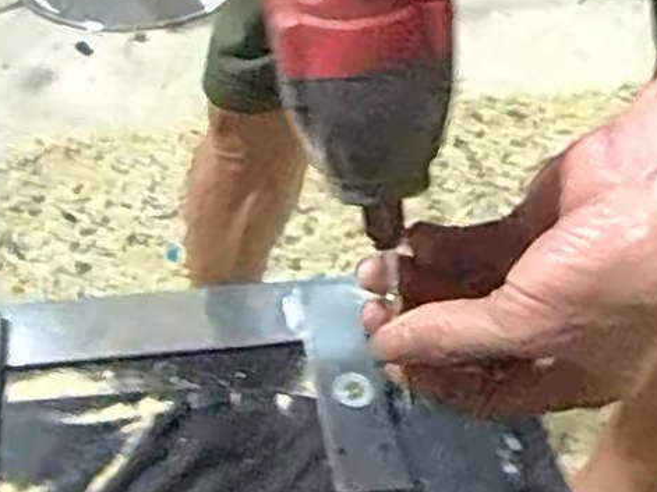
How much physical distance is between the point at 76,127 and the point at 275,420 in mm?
1132

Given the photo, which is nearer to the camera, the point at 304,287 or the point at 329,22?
the point at 329,22

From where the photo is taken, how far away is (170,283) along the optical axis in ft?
3.581

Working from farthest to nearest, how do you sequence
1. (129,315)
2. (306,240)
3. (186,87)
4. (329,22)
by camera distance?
(186,87) → (306,240) → (129,315) → (329,22)

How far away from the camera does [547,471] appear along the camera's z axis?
1.318 ft

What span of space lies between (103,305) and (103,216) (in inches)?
29.96

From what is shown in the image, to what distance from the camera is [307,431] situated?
40.0 cm

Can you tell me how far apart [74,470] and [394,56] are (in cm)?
23.2

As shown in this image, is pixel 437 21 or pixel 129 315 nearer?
pixel 437 21

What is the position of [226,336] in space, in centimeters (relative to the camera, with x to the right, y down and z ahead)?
(-5.3, 4.6, 43.4)

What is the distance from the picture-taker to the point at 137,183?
3.972 ft

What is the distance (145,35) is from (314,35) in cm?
136.1

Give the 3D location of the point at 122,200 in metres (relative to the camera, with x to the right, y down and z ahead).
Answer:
(-0.294, -0.065, 1.182)

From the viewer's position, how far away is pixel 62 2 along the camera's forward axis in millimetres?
1622

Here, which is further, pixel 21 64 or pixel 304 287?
pixel 21 64

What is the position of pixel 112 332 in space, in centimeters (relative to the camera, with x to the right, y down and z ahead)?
(-11.0, 4.4, 42.3)

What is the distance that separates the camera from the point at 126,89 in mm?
1476

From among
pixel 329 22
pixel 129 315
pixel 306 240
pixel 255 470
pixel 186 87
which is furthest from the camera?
pixel 186 87

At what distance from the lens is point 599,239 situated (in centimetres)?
27.9

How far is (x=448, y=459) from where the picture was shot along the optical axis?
0.401 metres

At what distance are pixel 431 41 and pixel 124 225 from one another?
940mm

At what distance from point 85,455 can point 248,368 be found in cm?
8.9

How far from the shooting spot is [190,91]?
57.45 inches
